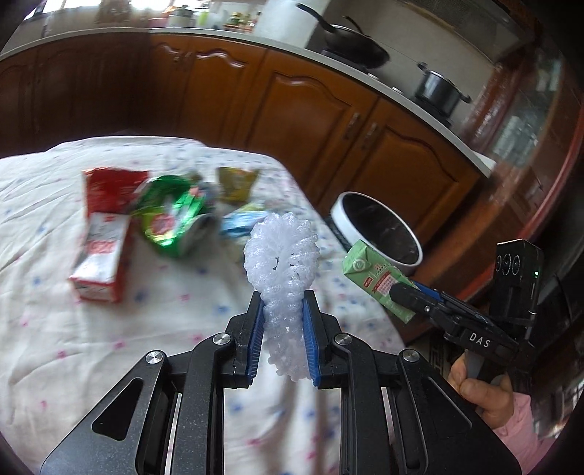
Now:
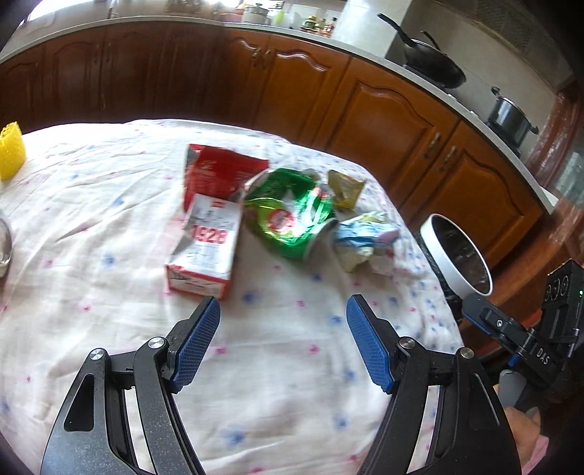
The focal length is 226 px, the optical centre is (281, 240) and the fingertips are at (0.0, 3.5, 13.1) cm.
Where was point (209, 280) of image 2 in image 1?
[101, 285]
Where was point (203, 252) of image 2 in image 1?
[96, 263]
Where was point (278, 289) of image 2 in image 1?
[164, 286]
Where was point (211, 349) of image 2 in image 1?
[112, 344]
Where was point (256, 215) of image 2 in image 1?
[142, 223]
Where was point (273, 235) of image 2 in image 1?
[153, 238]
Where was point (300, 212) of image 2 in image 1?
[178, 214]
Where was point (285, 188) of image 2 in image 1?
[166, 194]
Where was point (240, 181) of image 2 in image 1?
[128, 194]
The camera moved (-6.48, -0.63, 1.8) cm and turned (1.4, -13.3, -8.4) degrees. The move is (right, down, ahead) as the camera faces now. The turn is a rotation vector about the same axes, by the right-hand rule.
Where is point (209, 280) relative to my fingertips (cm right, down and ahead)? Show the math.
Same point in image 1: (101, 285)
Lens distortion: too large to triangulate
Depth by eye ~ 14.3 cm
Right of the camera ~ -4.8 cm
Down from the camera ~ 2.7 cm
Offset = (right, down, depth) - fingertips = (-4.8, 2.7, 14.3) - (0.0, 3.5, 13.1) = (-4.8, -0.8, 1.2) cm
Between the fingers? maybe
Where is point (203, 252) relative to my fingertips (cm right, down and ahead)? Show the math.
Same point in image 1: (96, 263)
Lens distortion: too large to triangulate
Depth by eye ~ 15.5 cm
Right of the camera ~ -5.6 cm
Down from the camera ~ 0.9 cm
Offset = (right, down, depth) - fingertips = (-5.6, 0.9, 15.5) - (0.0, 3.5, 13.1) = (-5.6, -2.6, 2.4) cm
Between the fingers? no
